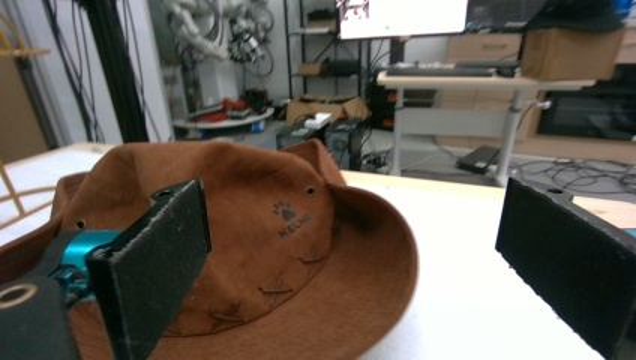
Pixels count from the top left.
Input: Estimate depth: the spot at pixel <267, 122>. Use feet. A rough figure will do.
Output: 11
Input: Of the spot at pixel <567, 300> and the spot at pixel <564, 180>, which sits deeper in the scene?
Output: spot at pixel <564, 180>
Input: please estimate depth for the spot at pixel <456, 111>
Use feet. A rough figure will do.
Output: 6
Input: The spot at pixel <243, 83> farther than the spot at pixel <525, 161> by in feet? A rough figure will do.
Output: 4
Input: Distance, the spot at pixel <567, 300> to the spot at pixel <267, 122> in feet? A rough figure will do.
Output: 11
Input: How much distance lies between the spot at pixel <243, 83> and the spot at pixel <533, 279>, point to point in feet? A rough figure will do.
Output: 13
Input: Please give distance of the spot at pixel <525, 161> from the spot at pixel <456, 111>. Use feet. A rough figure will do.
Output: 3
